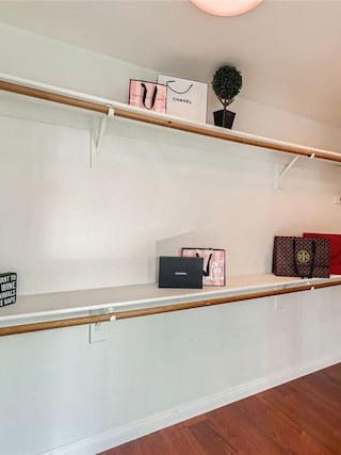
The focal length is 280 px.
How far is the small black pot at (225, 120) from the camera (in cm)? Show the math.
Endpoints: (212, 114), (236, 114)
Physical span ≈ 13.7 cm
Apparent span = 236 - 212 = 24 px
Depth = focal length * physical span / apparent span = 280 * 13.7 / 24 = 159.8 cm
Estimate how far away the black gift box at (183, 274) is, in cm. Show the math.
Endpoints: (157, 271), (203, 271)
Physical span ≈ 24.7 cm
Apparent span = 203 - 157 = 46 px
Depth = focal length * physical span / apparent span = 280 * 24.7 / 46 = 150.3 cm
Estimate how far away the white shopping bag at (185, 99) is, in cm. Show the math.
Endpoints: (159, 83), (207, 83)
Physical span ≈ 25.6 cm
Apparent span = 207 - 159 = 48 px
Depth = focal length * physical span / apparent span = 280 * 25.6 / 48 = 149.3 cm
